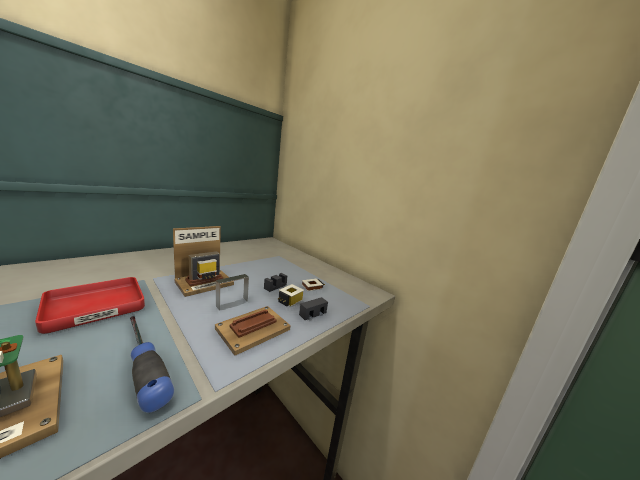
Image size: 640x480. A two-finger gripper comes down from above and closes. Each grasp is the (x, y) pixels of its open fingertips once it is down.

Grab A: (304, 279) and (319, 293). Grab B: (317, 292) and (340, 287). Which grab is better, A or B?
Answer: A

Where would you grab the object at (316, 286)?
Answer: [[300, 289], [327, 285]]

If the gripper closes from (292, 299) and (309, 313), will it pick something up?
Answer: No

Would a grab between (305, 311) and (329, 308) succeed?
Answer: No

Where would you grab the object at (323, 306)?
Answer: [[294, 316], [331, 308]]

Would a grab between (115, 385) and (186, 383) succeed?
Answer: Yes

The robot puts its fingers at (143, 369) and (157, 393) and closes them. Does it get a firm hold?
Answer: No

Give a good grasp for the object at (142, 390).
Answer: [[121, 390], [174, 368]]

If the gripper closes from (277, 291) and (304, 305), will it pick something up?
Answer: Yes

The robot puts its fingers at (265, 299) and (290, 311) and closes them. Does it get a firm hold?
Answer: No

